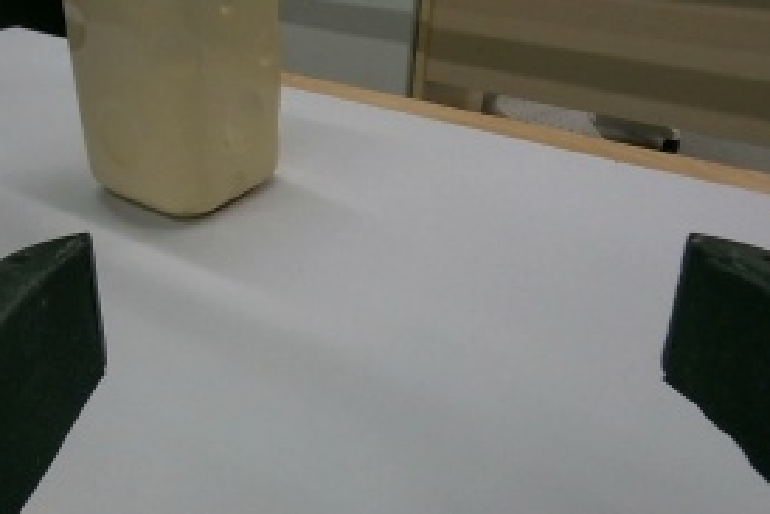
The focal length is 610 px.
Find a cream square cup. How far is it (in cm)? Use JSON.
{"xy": [172, 21], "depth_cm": 24.9}
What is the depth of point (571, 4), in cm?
132.0
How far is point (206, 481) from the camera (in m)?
0.173
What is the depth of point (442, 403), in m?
0.203
